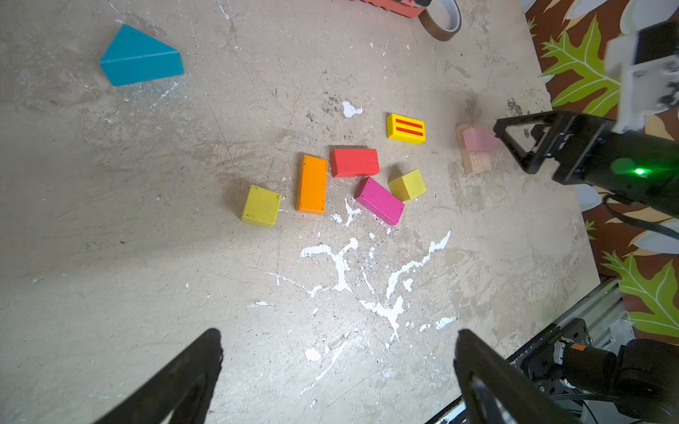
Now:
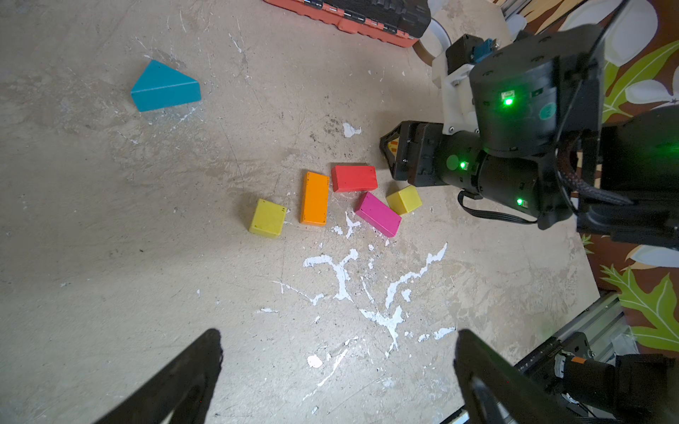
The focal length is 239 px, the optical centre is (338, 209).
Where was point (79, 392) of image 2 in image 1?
[60, 394]
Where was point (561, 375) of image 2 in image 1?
[560, 362]
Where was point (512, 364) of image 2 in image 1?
[512, 352]
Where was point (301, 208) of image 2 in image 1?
[297, 195]
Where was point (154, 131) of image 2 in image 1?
[131, 108]
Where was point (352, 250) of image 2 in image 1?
[352, 239]
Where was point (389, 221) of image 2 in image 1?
[391, 208]
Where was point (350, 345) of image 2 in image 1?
[349, 337]
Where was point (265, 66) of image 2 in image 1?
[256, 36]
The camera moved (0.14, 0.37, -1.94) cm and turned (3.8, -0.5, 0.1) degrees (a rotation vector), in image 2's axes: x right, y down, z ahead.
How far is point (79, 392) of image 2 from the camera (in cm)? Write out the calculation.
In image 1: (60, 394)
Lens distortion: small, but non-square pixels can throw off triangulation
Depth: about 18.3 cm
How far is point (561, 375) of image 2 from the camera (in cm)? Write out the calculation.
In image 1: (560, 362)
Lens distortion: small, but non-square pixels can throw off triangulation
Depth: about 39.6 cm
